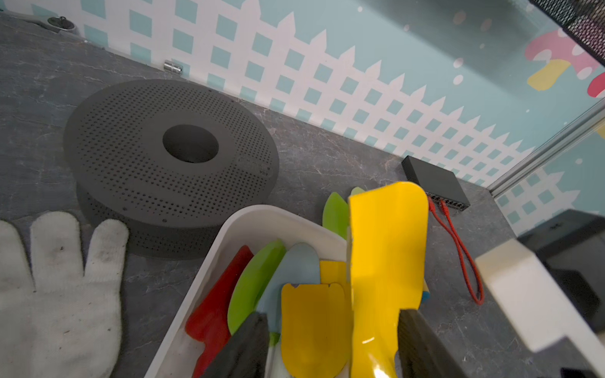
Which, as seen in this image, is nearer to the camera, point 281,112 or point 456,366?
point 456,366

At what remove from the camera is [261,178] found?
0.998ft

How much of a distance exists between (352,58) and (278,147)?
216 millimetres

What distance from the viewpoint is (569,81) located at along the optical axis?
1.722ft

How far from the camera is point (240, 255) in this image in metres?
0.272

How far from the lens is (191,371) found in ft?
0.735

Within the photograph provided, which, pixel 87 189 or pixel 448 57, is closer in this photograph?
pixel 87 189

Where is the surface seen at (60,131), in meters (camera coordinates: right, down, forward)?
(-0.266, -0.061, 0.315)

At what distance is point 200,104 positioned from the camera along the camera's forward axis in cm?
33.0

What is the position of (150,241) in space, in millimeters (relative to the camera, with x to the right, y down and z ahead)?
(-152, 49, 281)

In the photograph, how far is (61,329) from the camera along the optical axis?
0.217 metres

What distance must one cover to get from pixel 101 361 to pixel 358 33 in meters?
0.511

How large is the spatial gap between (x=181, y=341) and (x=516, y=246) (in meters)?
0.237

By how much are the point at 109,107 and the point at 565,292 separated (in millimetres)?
358

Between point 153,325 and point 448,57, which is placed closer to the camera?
point 153,325

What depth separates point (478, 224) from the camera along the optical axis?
582mm

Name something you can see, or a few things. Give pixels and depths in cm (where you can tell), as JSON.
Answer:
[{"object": "white glove", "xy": [17, 297]}, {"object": "white storage box", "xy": [245, 217], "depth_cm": 26.5}]

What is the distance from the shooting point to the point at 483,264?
9.8cm
